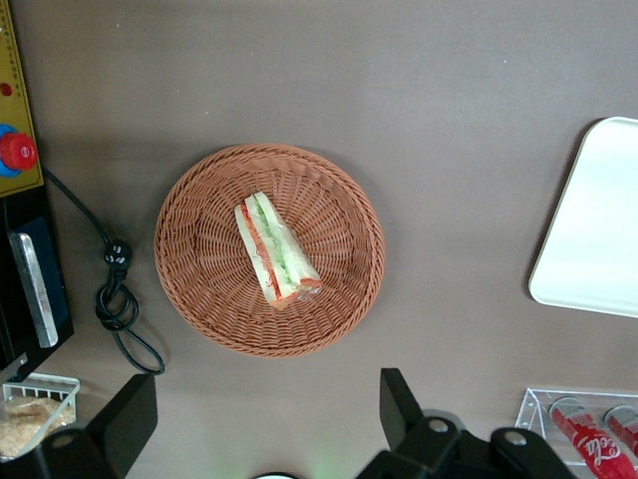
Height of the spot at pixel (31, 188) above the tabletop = 0.039 m
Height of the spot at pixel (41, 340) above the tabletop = 0.099 m
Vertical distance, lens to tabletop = 0.514 m
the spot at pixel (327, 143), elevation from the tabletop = 0.000 m
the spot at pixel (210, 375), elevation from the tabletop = 0.000 m
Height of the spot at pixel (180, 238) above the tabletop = 0.031 m
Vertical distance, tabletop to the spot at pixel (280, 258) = 0.099 m
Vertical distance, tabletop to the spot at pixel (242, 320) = 0.024 m
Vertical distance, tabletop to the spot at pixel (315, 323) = 0.031 m
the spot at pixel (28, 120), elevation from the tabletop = 0.017 m
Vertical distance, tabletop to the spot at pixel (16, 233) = 0.092 m
